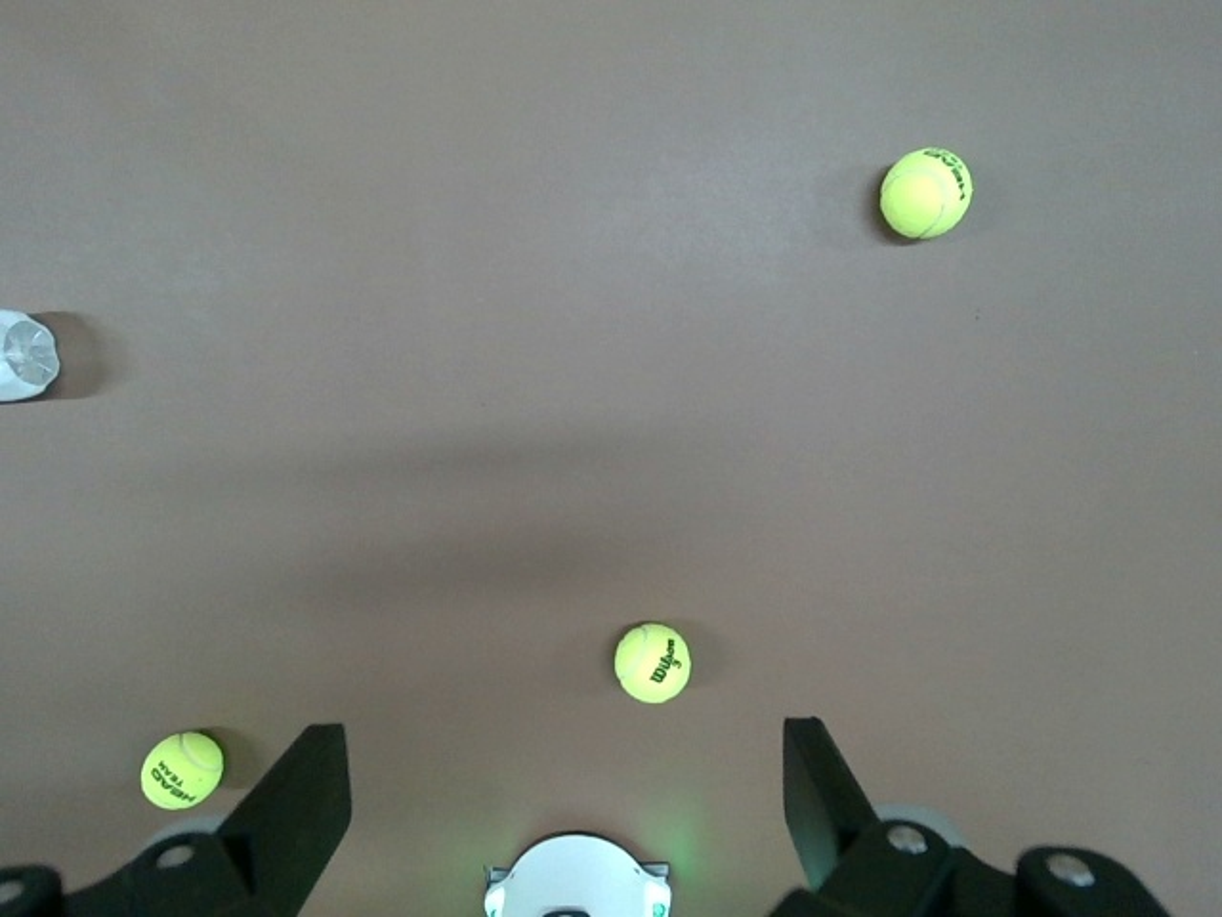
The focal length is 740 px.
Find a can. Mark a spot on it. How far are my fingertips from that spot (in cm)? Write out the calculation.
Where the fingertips would meet: at (566, 730), depth ~ 16.4 cm
Can: at (21, 356), depth ~ 60.0 cm
Forward = object depth - fingertip depth = 60.0 - 16.4 = 43.6 cm
Right of the fingertips ~ -47.6 cm
Down from the fingertips ~ -14.6 cm
Total distance = sqrt(forward**2 + right**2 + down**2) = sqrt(43.6**2 + (-47.6)**2 + (-14.6)**2) = 66.2 cm
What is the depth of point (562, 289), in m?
0.633
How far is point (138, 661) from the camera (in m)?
0.716
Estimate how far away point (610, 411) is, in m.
0.654
